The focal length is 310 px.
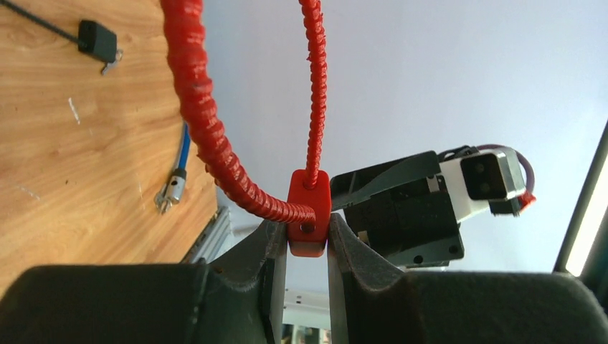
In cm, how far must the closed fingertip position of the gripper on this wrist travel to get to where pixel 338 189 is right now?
14.2

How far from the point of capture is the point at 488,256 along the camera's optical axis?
87.6cm

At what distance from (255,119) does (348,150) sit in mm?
247

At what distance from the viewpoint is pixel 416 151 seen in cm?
78.1

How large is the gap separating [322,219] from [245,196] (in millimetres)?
57

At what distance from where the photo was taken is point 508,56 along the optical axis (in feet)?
2.282

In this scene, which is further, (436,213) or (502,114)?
(502,114)

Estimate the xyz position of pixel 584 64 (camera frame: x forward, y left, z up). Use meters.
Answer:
(0.694, -0.624, 0.252)

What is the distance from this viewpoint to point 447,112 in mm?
744

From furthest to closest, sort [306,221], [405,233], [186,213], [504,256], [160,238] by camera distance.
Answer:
[504,256], [186,213], [160,238], [405,233], [306,221]

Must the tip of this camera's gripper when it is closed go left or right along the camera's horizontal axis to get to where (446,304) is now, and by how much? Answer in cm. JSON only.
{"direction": "right", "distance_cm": 1.8}

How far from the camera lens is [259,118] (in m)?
0.770

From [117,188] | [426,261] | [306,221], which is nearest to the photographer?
[306,221]

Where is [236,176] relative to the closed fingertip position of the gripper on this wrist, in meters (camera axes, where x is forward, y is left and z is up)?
(-0.079, 0.016, 0.018)

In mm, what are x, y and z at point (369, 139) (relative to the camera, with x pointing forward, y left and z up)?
(776, -151, 89)

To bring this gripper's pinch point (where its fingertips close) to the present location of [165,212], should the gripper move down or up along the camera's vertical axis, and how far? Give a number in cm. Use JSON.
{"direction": "down", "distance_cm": 4.0}

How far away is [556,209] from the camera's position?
2.685 feet

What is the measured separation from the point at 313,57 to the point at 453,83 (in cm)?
73.1

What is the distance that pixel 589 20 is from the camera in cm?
66.5

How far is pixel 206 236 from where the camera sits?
0.709 metres

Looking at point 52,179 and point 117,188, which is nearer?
point 52,179

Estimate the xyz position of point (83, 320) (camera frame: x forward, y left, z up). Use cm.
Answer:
(3.0, 2.2, -1.4)

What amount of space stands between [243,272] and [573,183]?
1.002 meters

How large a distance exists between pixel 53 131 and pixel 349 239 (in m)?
0.308

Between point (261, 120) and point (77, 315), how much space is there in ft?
2.497

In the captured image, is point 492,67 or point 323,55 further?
point 492,67

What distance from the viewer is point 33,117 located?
0.855ft
